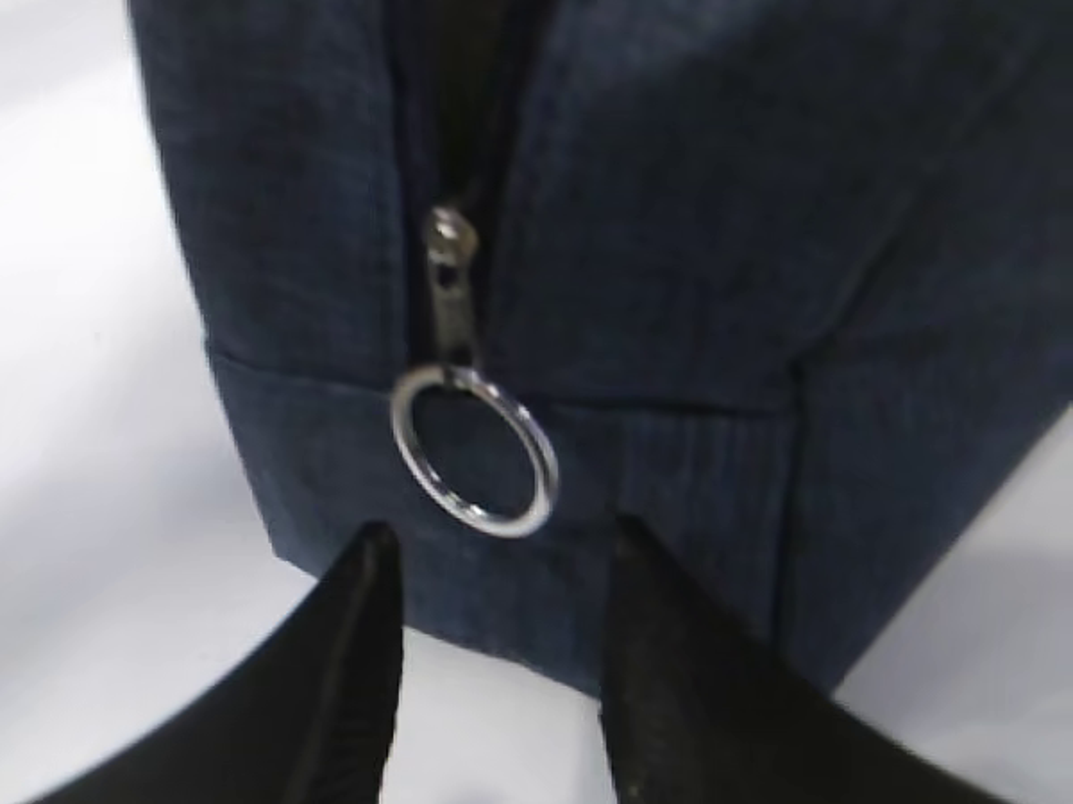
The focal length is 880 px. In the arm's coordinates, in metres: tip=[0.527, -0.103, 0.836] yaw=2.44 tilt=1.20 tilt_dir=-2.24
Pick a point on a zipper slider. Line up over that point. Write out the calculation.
Zipper slider: at (449, 286)
Going straight down, the gripper lands at: (525, 784)
Gap right in the image ≈ -0.004 m
Gap up in the image ≈ 0.028 m
Image right, in the arm's axes = (cos(yaw), sin(yaw)) = (cos(2.44), sin(2.44)) = (-0.764, 0.645)
Image up, in the arm's axes = (-sin(yaw), cos(yaw)) = (-0.645, -0.764)
Move = gap right × image right + gap up × image up = -0.004 × (-0.764, 0.645) + 0.028 × (-0.645, -0.764) = (-0.015, -0.024) m
Target = tip + move = (0.527, -0.103) + (-0.015, -0.024) = (0.512, -0.127) m
Length of the move = √((-0.015)² + (-0.024)²) = 0.028 m
Already lined up (within 0.02 m)? 0.028 ≥ 0.02, so no
